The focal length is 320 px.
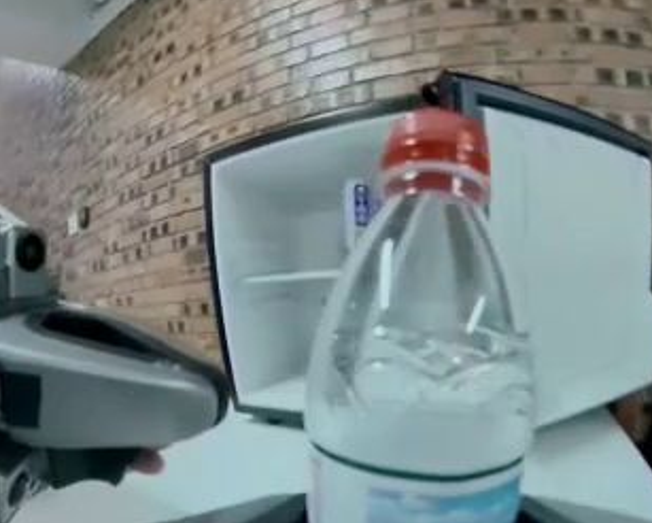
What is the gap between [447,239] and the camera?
6.8 cm

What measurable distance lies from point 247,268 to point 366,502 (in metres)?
0.585

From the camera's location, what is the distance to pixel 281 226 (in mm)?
709

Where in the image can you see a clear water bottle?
[415, 428]

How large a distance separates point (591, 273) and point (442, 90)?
31.7 centimetres

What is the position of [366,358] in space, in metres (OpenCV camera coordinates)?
(0.007, 0.018, 0.059)

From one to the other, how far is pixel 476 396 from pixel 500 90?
1.326 feet

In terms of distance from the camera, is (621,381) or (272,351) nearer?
(621,381)

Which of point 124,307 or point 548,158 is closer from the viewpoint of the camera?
point 548,158

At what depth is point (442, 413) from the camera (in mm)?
50

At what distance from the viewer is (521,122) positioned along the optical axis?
0.347m

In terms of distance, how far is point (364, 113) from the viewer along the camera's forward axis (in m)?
0.435

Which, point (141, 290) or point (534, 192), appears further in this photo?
point (141, 290)

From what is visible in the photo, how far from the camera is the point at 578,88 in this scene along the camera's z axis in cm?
59.9

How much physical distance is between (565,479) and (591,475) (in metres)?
0.037

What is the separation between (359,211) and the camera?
48.0cm

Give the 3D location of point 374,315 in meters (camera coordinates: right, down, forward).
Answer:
(0.010, 0.011, 0.063)

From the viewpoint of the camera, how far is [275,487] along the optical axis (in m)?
0.359
